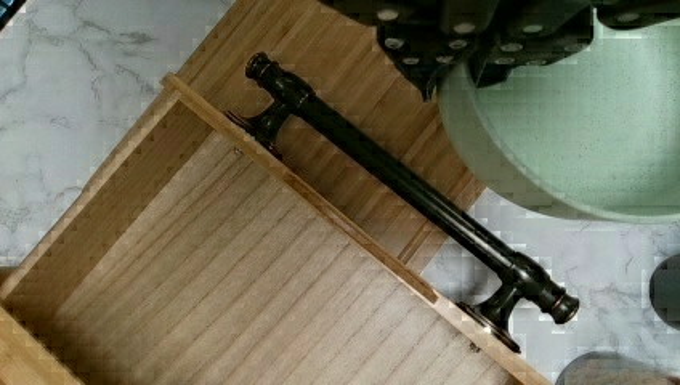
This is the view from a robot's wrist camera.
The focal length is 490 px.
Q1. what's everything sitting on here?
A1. A white and grey marbled surface

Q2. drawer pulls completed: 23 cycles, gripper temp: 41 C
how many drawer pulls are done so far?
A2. 23 drawer pull cycles are done so far.

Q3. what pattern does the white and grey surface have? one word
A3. Marble

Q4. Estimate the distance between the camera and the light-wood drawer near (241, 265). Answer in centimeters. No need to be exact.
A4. 44 cm.

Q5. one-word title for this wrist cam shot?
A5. Drawer

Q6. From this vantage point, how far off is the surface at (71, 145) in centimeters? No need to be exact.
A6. 49 cm.

